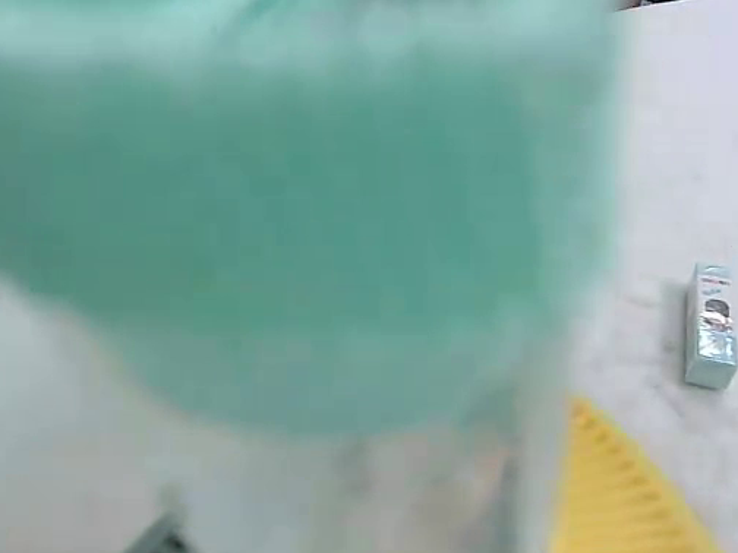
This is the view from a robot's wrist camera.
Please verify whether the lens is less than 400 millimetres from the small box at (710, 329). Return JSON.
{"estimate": true}
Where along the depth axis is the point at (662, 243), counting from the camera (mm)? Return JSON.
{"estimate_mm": 314}
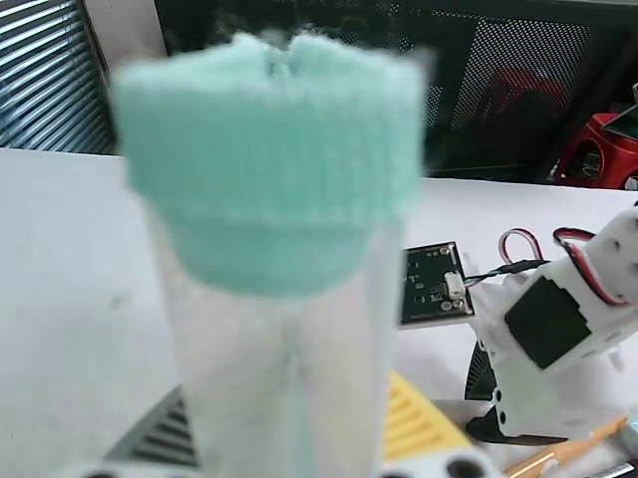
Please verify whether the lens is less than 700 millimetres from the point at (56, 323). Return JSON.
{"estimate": true}
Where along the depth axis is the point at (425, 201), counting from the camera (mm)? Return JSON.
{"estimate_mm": 436}
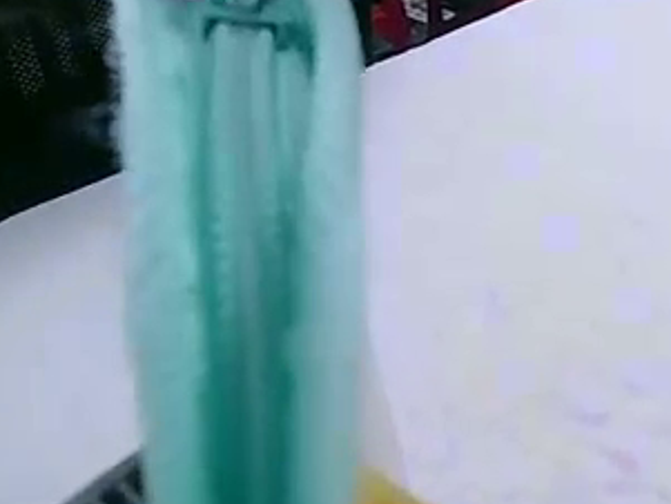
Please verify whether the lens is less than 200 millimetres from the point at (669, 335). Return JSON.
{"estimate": false}
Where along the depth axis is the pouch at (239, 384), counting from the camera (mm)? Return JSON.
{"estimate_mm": 105}
